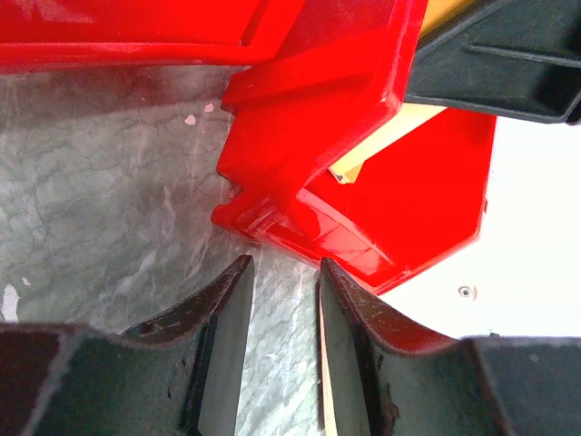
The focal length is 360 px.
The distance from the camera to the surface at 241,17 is 0.10 m.
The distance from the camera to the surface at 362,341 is 0.08 m.
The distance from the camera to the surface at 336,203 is 0.21 m.
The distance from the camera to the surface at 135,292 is 0.13 m.
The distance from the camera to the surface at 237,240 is 0.16 m.
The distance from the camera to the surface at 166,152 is 0.13 m.
